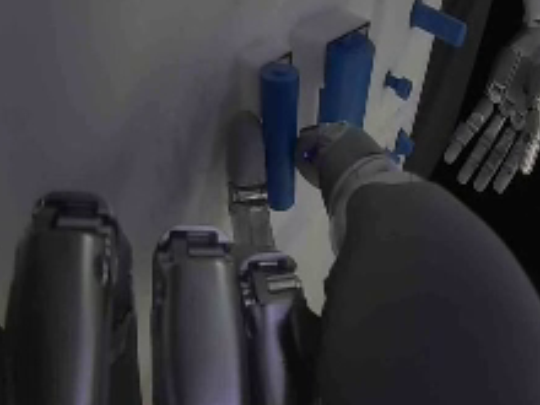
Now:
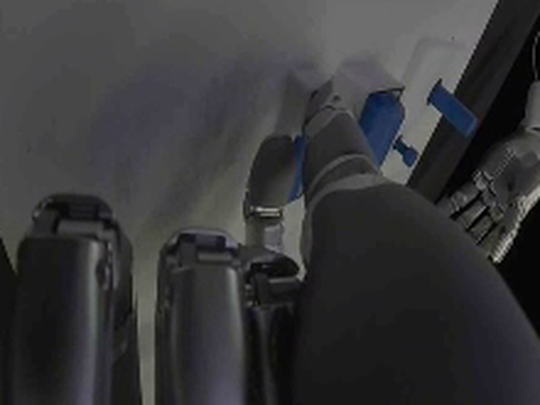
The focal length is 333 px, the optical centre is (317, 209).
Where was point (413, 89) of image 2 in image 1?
[387, 18]
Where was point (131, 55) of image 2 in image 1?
[63, 118]
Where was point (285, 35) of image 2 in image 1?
[222, 23]
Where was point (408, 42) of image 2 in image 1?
out of view
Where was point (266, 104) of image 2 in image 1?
[223, 99]
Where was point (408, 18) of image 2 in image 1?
out of view
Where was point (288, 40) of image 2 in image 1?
[226, 27]
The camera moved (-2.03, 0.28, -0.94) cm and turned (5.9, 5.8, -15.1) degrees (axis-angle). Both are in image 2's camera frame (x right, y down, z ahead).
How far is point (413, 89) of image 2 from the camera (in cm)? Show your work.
Match in image 1: (387, 18)
Lens distortion: too large to triangulate
Depth: about 24.0 cm
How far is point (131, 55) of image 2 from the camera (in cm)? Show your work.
Match in image 1: (63, 118)
Lens distortion: too large to triangulate
Depth: about 8.2 cm
